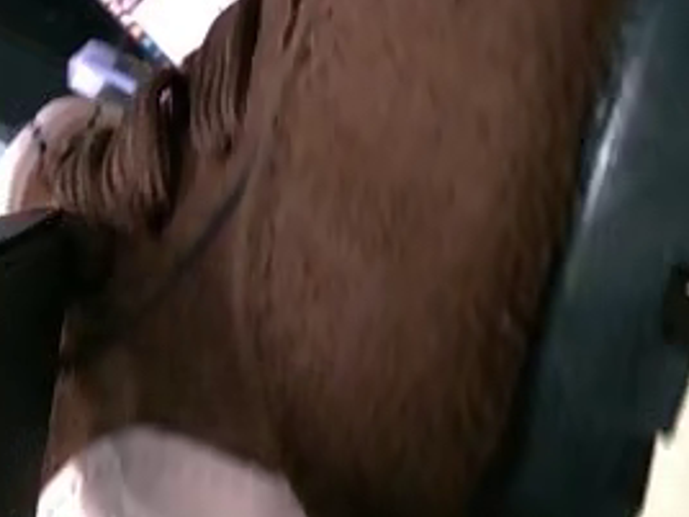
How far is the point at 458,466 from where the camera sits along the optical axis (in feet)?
0.214

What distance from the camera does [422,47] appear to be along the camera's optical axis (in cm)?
6.6

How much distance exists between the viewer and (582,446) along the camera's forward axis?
0.066 metres

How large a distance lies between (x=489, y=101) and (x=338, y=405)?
0.022m

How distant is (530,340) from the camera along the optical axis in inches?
2.42

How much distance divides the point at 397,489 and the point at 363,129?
0.024 metres

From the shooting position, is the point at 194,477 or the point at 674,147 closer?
the point at 674,147

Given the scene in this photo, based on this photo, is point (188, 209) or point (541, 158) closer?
point (541, 158)

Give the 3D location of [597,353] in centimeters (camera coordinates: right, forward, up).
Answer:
(1.6, 6.3, -0.6)

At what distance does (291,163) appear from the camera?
7.6 centimetres

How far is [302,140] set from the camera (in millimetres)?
75

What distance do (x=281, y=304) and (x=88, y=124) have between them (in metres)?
0.056

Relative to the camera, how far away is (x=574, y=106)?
0.058 m

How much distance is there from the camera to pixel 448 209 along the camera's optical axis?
63 mm

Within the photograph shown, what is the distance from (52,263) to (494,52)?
55mm

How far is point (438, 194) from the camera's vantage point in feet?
0.209

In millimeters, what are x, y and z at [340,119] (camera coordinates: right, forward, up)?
(0, 72, 10)

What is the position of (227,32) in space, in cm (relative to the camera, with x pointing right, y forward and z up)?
(-1.1, 9.8, 2.2)

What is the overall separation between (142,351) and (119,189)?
0.019m

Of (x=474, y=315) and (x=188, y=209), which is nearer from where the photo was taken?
(x=474, y=315)
